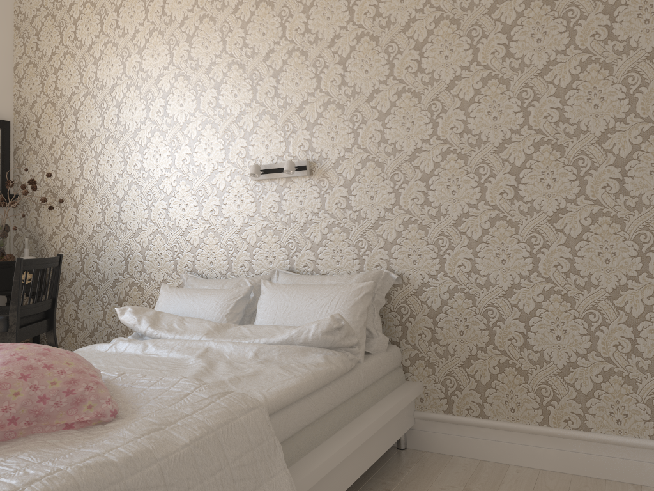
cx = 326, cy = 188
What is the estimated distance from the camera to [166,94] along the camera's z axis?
315cm

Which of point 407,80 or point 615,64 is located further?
point 407,80

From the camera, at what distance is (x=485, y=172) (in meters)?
2.30

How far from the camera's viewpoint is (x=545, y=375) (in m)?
2.16

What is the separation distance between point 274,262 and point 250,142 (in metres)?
0.62

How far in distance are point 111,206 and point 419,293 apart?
6.31 feet

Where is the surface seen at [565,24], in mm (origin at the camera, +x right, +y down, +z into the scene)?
(924, -635, 2182)

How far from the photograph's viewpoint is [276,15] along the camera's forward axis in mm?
2823

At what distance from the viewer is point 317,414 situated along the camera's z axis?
5.82 ft

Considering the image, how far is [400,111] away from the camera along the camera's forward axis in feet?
8.16

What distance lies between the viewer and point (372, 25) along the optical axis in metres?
2.57

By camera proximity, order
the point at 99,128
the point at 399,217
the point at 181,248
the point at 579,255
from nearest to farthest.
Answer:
the point at 579,255
the point at 399,217
the point at 181,248
the point at 99,128

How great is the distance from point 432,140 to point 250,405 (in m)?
1.41

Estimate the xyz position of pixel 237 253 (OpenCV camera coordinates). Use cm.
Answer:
(-46, 33, 287)

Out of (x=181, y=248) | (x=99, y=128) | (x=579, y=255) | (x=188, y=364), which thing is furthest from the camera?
(x=99, y=128)

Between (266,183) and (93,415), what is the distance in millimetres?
1616

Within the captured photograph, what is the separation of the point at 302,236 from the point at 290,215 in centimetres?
12

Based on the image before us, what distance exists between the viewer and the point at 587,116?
6.99 feet

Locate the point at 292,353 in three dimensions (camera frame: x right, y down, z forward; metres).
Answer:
(-0.12, 0.58, 1.98)

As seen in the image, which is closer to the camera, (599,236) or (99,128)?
(599,236)

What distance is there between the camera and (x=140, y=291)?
10.4 ft

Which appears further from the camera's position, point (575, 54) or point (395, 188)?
point (395, 188)

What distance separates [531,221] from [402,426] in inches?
37.9
